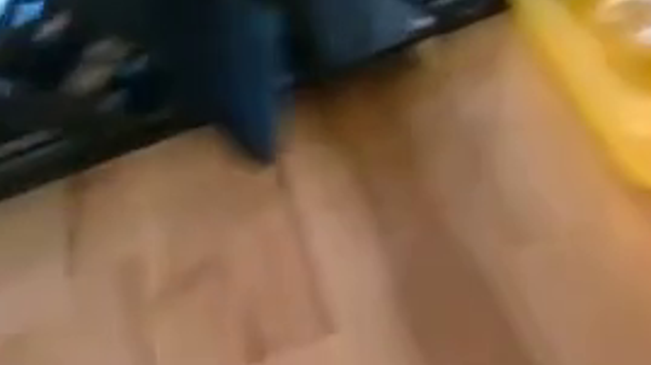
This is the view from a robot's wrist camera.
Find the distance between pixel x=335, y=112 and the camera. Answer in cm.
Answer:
Its depth is about 46.2 cm.
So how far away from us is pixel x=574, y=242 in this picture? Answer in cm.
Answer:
Pixel x=574, y=242 sits about 35.0 cm away.
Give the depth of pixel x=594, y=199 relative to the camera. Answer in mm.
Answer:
Roughly 364 mm from the viewpoint.
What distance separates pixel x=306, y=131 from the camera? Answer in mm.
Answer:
Approximately 458 mm.
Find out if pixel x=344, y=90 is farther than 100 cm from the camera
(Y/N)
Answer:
N
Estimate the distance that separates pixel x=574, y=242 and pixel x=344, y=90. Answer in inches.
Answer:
My estimate is 7.0 in.
